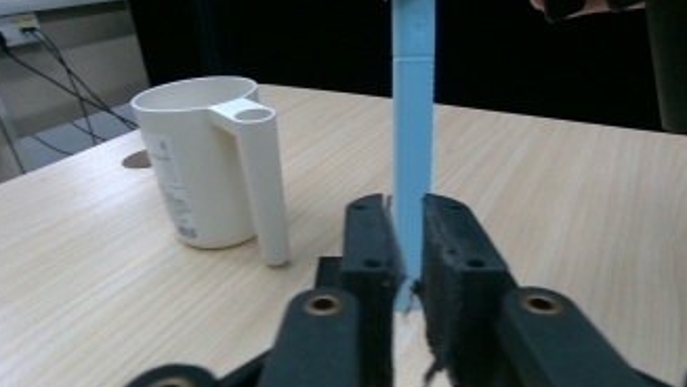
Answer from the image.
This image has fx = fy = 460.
> Does the right half of the photo contain less or more of the mug than the left half?
Less.
> Suppose you trimmed away the right half of the picture. Would most of the mug remain?
Yes.
